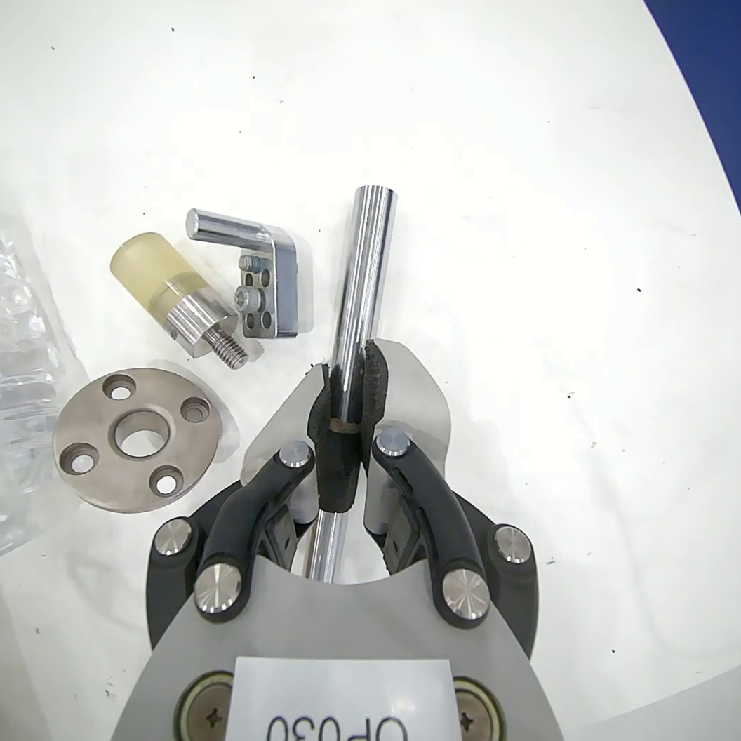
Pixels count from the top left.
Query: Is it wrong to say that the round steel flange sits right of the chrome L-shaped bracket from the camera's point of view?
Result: yes
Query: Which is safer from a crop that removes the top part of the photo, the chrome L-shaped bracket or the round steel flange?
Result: the round steel flange
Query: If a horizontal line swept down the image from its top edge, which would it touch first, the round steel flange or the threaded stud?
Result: the threaded stud
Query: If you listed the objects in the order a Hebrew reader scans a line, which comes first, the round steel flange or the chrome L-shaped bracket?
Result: the chrome L-shaped bracket
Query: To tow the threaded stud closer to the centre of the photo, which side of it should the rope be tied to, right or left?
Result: right
